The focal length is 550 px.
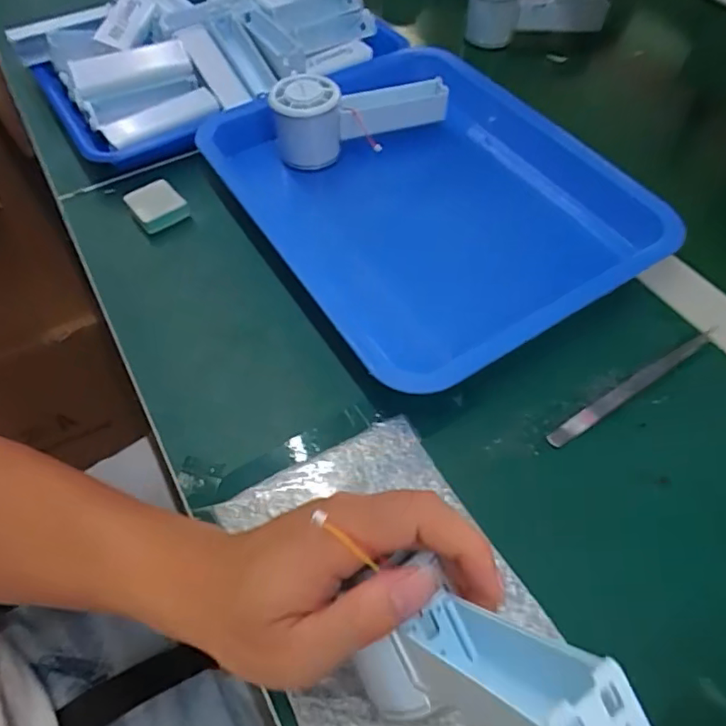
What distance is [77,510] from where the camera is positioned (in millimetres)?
282

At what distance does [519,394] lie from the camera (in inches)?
13.29

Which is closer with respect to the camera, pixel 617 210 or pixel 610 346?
pixel 610 346

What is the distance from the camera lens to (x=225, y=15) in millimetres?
516

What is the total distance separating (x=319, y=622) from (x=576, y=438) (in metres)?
0.20

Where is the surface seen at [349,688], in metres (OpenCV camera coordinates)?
(-0.006, 0.151, 0.261)

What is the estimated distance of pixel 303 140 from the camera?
17.79 inches

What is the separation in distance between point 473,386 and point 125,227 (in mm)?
315

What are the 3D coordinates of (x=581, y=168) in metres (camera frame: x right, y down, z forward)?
(0.184, -0.164, 0.455)

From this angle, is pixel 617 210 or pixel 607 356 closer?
pixel 607 356

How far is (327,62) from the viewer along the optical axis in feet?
1.75

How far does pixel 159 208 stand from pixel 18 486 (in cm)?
24.1

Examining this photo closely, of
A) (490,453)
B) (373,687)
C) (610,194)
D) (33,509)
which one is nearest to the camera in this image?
(373,687)

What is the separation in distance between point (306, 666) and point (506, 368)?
19.6 cm

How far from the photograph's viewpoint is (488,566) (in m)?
0.21

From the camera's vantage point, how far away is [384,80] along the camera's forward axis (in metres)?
0.46

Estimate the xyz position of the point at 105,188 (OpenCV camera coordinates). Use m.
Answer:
(-0.223, -0.151, 0.478)

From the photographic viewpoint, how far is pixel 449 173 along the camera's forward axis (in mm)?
497

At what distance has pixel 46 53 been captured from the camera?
0.53 metres

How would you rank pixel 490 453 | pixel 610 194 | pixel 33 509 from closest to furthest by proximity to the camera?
pixel 33 509
pixel 490 453
pixel 610 194

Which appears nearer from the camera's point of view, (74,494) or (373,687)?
(373,687)

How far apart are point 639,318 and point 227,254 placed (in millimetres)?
302
